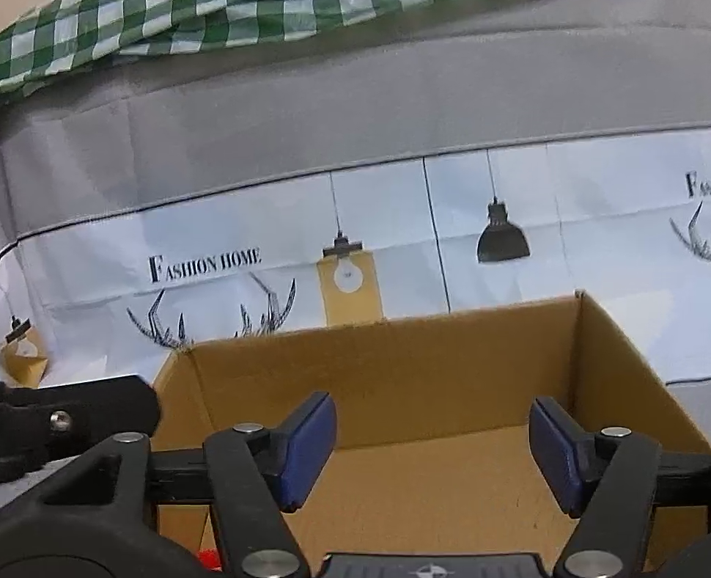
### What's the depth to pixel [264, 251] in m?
0.585 meters

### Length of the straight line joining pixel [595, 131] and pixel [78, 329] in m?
0.635 meters

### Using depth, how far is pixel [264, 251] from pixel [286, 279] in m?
0.038 meters

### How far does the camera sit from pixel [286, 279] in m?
0.588 meters

